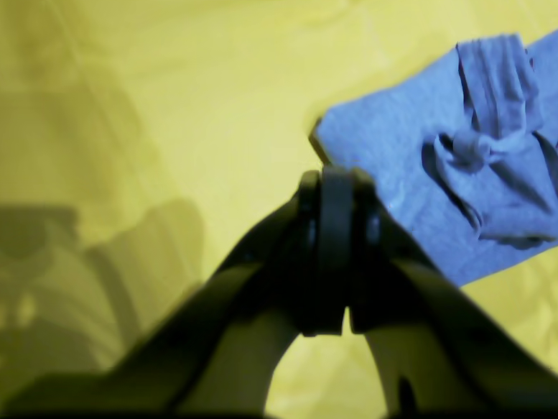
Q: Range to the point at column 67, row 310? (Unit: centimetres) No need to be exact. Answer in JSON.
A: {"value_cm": 24}
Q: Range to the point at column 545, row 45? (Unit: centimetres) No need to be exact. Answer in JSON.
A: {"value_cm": 38}
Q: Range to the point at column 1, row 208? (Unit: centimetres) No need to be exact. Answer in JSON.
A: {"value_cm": 24}
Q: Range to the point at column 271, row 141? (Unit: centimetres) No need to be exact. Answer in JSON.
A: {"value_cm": 28}
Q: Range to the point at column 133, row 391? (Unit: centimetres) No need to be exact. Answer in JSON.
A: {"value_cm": 6}
